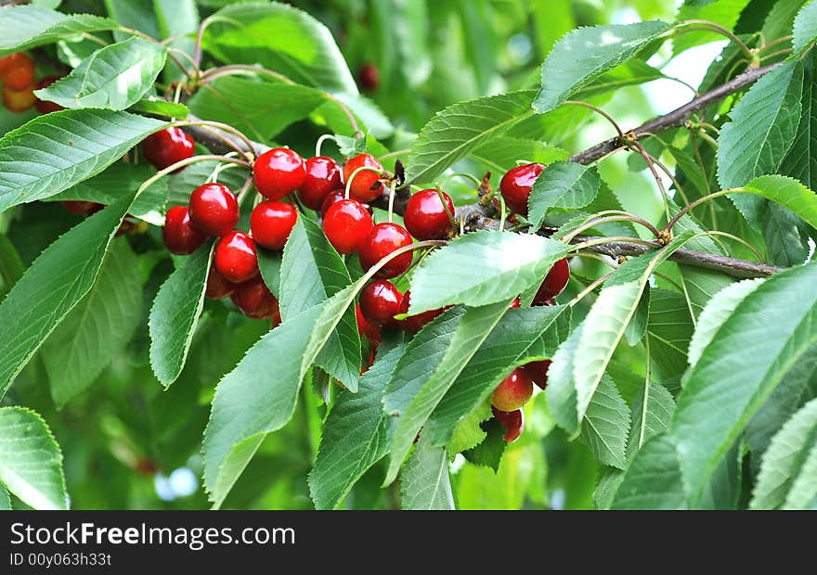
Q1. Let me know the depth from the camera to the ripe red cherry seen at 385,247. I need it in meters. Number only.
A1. 0.503

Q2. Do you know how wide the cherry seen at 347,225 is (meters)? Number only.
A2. 0.021

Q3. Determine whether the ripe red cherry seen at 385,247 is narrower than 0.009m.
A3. no

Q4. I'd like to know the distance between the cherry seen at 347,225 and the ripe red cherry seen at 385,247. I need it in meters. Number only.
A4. 0.019

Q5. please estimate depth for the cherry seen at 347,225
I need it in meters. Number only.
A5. 0.511

